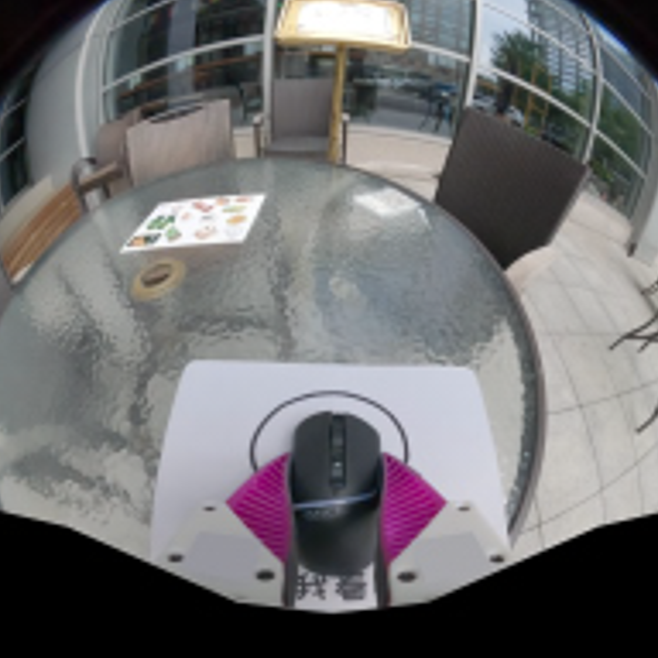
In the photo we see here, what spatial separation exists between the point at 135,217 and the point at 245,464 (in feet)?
1.638

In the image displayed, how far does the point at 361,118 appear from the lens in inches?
89.40

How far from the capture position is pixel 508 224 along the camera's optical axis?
0.836 meters

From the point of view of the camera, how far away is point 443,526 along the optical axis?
0.265 feet

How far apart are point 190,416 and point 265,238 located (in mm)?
255

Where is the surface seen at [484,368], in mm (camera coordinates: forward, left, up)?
(258, -149, -36)

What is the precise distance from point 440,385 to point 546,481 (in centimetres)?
112.9

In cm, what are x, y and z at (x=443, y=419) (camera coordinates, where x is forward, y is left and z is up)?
(22.4, -9.3, -7.3)

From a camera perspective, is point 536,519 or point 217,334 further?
point 536,519

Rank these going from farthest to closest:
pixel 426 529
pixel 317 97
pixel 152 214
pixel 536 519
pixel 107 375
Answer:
1. pixel 317 97
2. pixel 536 519
3. pixel 152 214
4. pixel 107 375
5. pixel 426 529

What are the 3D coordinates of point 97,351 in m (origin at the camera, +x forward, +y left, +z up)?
(0.255, 0.255, -0.021)

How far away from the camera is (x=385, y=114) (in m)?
2.235

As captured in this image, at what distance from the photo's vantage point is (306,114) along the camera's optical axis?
6.140 ft

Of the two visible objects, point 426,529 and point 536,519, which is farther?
point 536,519

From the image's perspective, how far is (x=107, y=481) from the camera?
0.171 metres

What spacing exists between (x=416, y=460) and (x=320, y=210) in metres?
0.377

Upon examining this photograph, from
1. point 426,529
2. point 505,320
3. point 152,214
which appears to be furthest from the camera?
point 152,214

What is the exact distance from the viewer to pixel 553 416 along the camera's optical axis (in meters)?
1.030

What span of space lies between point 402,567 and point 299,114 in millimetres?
2505

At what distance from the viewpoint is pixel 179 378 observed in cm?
24.2

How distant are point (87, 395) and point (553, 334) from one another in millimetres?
1900

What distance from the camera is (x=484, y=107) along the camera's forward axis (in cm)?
196.6
